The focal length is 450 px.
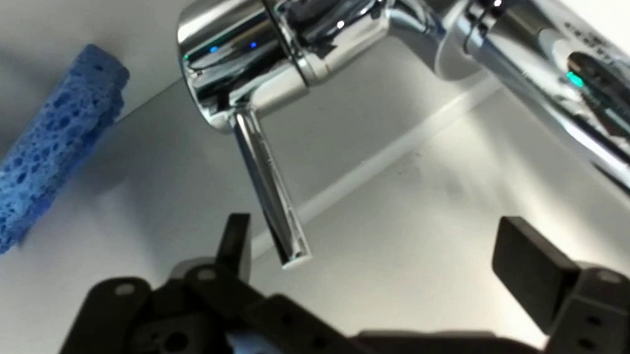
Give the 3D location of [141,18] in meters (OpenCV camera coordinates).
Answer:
(-0.078, -0.071, 0.199)

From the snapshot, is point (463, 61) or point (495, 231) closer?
point (463, 61)

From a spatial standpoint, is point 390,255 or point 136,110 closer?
point 390,255

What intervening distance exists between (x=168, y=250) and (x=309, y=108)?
0.096 m

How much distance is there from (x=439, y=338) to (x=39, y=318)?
0.643ft

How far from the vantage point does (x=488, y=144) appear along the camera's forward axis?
0.752 ft

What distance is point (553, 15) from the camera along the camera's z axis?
14.1 cm

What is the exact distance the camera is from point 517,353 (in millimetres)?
93

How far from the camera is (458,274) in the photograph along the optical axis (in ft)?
0.692

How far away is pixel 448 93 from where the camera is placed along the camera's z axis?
0.217 metres

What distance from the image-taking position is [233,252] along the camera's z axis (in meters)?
0.126

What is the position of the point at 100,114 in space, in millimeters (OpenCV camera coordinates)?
(-73, -21, 151)

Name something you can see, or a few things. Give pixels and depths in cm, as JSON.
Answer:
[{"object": "blue sponge", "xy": [30, 175], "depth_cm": 14.9}]

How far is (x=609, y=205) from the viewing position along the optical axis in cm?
21.3

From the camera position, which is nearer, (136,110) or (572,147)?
(572,147)

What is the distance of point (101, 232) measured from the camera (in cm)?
21.8

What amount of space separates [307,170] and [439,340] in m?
0.127

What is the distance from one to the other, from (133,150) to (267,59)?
112 millimetres
